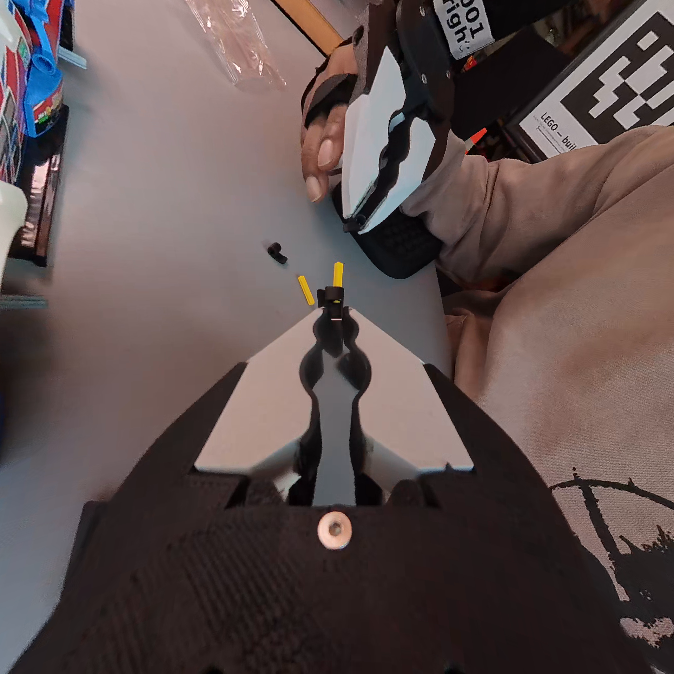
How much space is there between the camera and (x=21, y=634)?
81mm

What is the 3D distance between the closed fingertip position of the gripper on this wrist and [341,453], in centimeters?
8.8

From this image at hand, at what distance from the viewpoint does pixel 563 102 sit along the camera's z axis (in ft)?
1.880

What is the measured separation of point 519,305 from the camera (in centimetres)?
28.7

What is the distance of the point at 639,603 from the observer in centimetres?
16.5

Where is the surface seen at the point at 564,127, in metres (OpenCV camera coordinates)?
(0.467, -0.430, 0.581)

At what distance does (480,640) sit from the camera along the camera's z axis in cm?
3.9

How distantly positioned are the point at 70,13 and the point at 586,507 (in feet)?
1.420

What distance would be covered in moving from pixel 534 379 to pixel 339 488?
19.4 cm

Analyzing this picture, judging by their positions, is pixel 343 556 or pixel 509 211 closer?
pixel 343 556

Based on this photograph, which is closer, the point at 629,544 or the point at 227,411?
the point at 227,411

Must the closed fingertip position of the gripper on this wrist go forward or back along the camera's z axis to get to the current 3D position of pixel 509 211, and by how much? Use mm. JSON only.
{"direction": "forward", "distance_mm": 202}

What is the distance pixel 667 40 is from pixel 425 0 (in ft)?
2.109

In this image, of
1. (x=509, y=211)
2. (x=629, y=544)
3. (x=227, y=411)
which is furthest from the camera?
(x=509, y=211)

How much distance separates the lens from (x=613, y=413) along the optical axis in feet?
0.664

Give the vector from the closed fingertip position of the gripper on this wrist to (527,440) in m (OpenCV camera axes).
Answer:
(0.152, 0.097, 0.073)

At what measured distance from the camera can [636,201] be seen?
0.260 metres

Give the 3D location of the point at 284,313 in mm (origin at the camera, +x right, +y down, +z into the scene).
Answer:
(-35, -16, 191)

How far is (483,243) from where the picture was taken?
38.7 centimetres

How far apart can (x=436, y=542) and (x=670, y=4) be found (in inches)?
35.25

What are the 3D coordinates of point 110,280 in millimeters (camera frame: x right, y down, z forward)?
(-107, -27, 134)

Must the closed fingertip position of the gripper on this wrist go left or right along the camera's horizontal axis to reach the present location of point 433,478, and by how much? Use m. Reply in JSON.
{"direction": "right", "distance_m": 0.021}

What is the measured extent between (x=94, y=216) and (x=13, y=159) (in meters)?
0.031

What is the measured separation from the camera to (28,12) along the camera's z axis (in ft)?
0.383

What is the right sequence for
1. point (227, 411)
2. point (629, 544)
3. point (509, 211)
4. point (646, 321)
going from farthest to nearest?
point (509, 211), point (646, 321), point (629, 544), point (227, 411)

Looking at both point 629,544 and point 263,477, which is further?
point 629,544

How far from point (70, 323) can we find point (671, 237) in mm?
398
